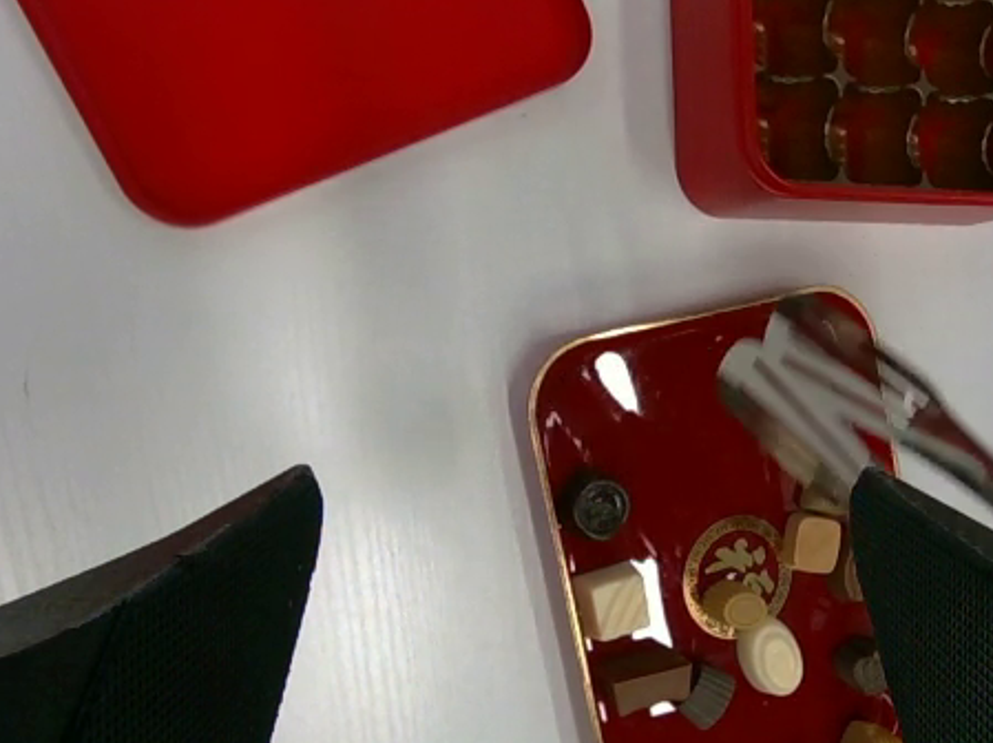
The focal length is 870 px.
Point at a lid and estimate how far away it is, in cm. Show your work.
Pixel: (259, 18)
Opposite edges: (40, 37), (589, 37)
Size in pixels = 589 - 40 = 549 px
Actual size ≈ 19.4 cm
Distance = focal length * actual size / size in pixels = 870 * 19.4 / 549 = 30.7 cm
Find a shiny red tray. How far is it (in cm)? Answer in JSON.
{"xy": [629, 410], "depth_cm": 36.5}
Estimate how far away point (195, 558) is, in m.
0.104
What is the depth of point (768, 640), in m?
0.378
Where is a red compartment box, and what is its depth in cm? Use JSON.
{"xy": [927, 96], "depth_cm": 36.9}
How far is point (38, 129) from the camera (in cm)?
28.4
